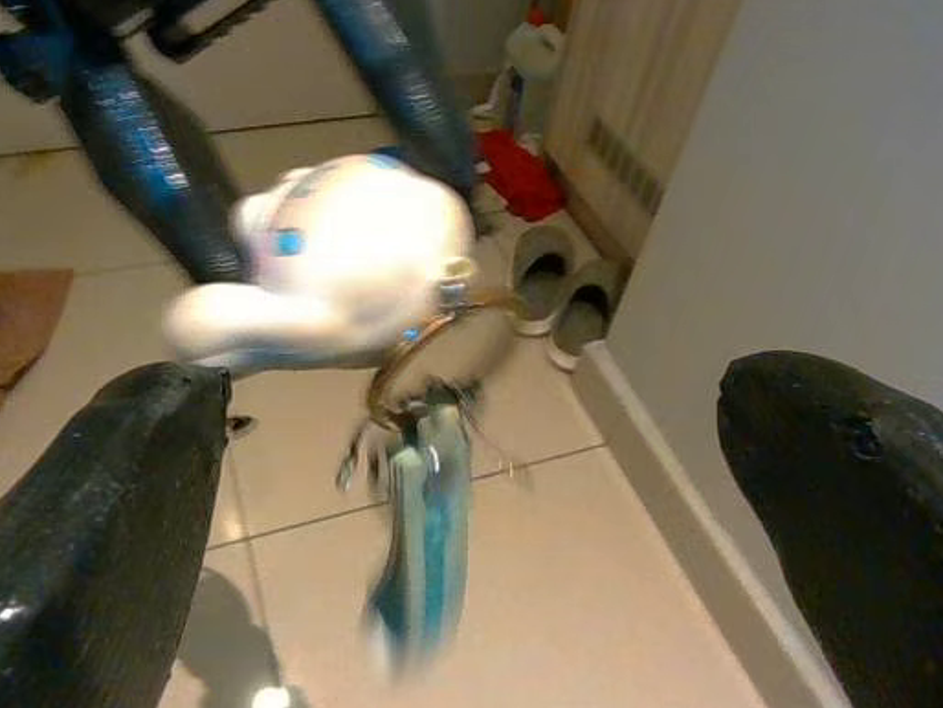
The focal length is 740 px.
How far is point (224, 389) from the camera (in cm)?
9.7
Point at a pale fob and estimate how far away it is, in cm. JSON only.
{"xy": [358, 241], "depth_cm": 10.6}
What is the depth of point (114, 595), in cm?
6.6
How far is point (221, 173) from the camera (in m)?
0.138
